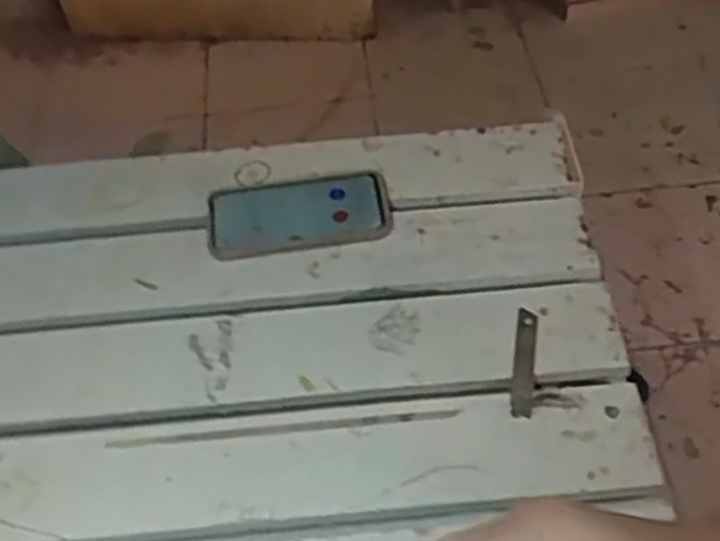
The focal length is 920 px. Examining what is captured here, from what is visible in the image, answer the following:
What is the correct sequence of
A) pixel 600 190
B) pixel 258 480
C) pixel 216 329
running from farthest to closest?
pixel 600 190 > pixel 216 329 > pixel 258 480

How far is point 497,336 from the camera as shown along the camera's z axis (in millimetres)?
756

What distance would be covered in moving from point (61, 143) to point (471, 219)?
5.753 feet

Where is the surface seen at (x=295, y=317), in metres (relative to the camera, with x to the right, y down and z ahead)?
(-0.054, 0.039, 0.782)

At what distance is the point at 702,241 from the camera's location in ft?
5.885

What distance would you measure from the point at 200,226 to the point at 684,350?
109.4 centimetres

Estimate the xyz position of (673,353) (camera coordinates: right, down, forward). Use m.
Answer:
(0.563, 0.148, 1.637)

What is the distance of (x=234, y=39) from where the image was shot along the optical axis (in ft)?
7.384

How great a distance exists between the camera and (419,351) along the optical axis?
2.450 ft

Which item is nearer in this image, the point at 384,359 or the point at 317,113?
the point at 384,359

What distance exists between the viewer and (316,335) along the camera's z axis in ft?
2.508

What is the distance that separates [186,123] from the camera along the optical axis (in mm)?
2115

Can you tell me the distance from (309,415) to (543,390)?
0.605ft

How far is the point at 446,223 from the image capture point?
839 millimetres

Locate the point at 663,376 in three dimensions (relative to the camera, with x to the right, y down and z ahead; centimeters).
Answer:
(53.9, 18.8, 161.7)

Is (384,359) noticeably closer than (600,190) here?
Yes

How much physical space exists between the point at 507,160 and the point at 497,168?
0.014 m

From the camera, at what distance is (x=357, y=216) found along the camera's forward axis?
83.1 cm

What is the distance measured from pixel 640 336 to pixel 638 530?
1357 mm

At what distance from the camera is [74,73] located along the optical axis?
2303mm

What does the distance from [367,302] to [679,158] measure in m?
1.344

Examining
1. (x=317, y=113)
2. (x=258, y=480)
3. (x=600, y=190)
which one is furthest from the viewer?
(x=317, y=113)

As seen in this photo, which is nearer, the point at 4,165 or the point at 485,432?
the point at 485,432
